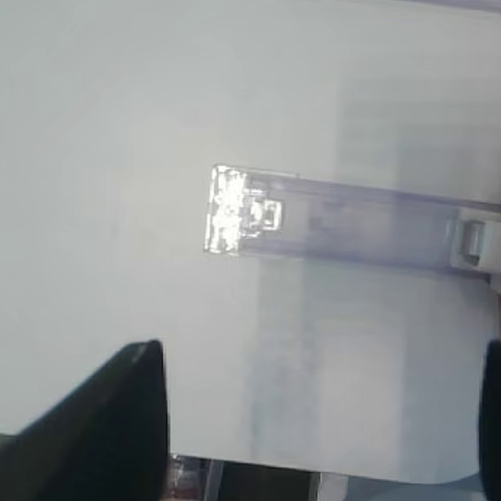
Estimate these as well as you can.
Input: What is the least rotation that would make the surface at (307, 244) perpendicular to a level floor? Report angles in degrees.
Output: ~90 deg
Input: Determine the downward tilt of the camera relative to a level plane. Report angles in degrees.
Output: ~82 deg
